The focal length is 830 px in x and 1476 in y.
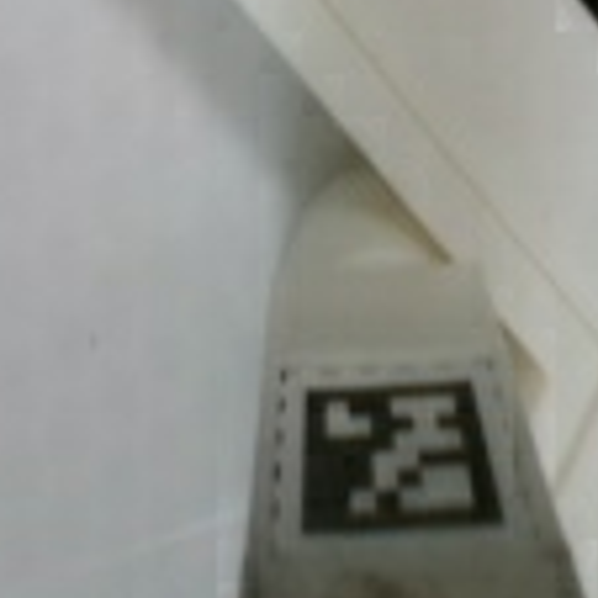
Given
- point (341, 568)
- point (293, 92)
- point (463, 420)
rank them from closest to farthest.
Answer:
point (341, 568) < point (463, 420) < point (293, 92)

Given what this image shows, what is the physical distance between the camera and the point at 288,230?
0.149 m

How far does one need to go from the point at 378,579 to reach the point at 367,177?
0.079m

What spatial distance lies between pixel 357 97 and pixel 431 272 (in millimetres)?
18

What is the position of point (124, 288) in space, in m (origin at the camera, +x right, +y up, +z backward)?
(-0.031, 0.001, -0.152)

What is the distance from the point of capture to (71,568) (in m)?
0.163

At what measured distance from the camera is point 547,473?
0.130 m

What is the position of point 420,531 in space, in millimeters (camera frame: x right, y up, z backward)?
(11, -12, -73)

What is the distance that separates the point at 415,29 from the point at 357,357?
30 millimetres

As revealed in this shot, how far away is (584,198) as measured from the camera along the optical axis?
12.1 centimetres

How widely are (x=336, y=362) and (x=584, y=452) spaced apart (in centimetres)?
5.0

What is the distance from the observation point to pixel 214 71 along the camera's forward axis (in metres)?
0.145

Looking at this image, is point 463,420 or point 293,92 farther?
point 293,92

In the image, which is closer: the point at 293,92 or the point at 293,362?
the point at 293,362

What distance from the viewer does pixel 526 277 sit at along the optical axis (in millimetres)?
123

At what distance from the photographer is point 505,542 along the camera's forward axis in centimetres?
7.2

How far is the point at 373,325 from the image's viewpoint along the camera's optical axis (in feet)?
0.369

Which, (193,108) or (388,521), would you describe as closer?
(388,521)

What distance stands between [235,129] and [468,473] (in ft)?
0.249

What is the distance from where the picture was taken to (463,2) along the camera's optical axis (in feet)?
0.381

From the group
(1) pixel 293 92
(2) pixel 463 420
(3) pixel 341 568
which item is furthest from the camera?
(1) pixel 293 92

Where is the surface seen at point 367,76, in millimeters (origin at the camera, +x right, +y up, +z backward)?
(10, 18, -118)
